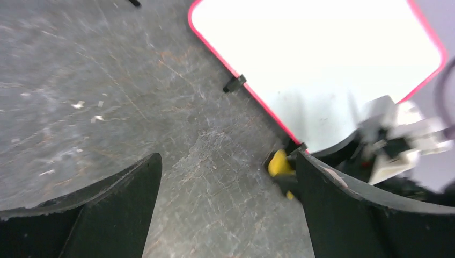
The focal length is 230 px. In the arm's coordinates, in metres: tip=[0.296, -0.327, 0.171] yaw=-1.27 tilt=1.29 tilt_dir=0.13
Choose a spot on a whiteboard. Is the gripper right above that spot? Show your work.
Whiteboard: pixel (324, 55)
Where the gripper would land: (159, 186)
Offset right in the image ≈ 0.208 m
Offset up in the image ≈ 0.202 m
Image right, in the arm's axes = (cos(yaw), sin(yaw)) = (cos(-1.27), sin(-1.27)) = (0.296, -0.955)
Image up, in the arm's axes = (-sin(yaw), cos(yaw)) = (0.955, 0.296)
Move = offset right × image right + offset up × image up = 0.208 × (0.296, -0.955) + 0.202 × (0.955, 0.296) = (0.254, -0.139) m
New position = tip + move = (0.296, -0.327) + (0.254, -0.139) = (0.550, -0.466) m
Length of the move = √(0.254² + (-0.139)²) = 0.290 m
Lined up (within 0.02 m)? 0.290 ≥ 0.02, so no
